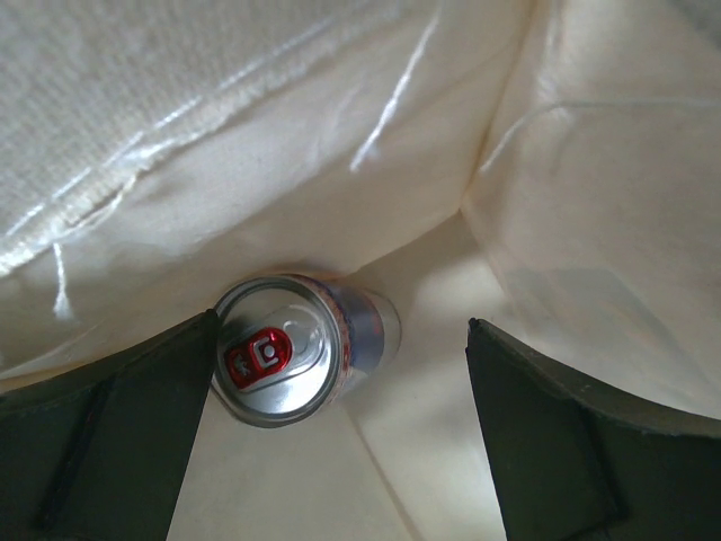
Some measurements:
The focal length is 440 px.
The lateral offset of the silver beverage can at (301, 337) from the gripper fingertips is 1.3 cm to the left.
